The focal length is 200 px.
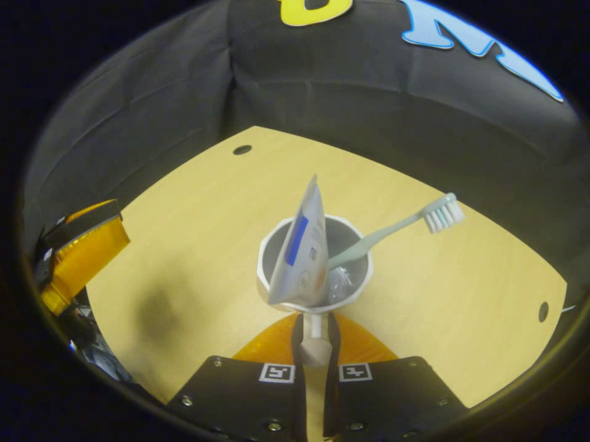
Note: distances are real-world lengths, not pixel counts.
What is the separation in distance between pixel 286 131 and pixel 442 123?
497 millimetres

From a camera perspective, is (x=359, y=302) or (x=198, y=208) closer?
(x=359, y=302)

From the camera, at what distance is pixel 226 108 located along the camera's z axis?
0.69 m

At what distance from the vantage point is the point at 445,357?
129 mm

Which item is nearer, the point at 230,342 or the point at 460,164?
the point at 230,342

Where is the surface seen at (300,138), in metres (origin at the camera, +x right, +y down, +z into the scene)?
(0.013, -0.268, 0.535)

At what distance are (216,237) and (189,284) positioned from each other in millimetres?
98

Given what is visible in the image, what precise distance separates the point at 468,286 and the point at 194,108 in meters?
1.10

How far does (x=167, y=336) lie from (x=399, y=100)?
0.66 meters

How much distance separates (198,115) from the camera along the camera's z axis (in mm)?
717

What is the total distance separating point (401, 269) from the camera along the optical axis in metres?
0.23

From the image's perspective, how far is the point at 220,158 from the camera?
52.1 centimetres

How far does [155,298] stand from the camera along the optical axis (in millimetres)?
251

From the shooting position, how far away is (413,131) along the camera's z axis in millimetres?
354

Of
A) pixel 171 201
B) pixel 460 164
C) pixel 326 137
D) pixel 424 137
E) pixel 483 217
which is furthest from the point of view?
pixel 326 137

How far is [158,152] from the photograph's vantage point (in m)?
0.69

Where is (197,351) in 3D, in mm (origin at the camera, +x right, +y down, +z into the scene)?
(-134, 187, 187)

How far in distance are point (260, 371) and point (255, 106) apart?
0.80 meters

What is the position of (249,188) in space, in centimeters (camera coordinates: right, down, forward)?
(-9.0, -7.5, 39.6)

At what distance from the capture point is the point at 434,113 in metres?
0.28

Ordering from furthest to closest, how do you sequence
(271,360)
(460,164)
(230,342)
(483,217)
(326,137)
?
(326,137) > (460,164) > (483,217) > (230,342) > (271,360)

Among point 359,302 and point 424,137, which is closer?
point 359,302
